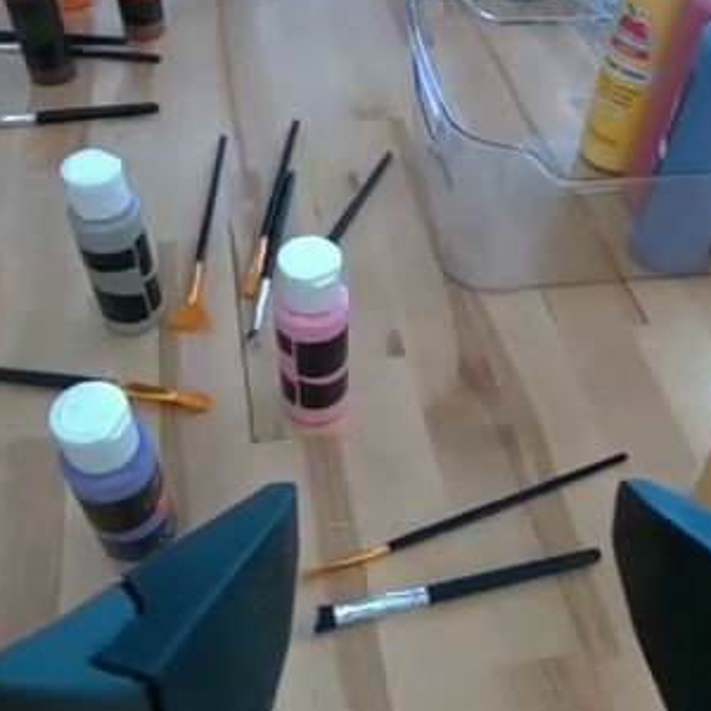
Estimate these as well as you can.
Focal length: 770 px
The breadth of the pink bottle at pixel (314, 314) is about 31 millimetres.
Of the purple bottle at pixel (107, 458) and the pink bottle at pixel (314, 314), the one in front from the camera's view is the purple bottle.
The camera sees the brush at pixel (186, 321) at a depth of 422 millimetres.
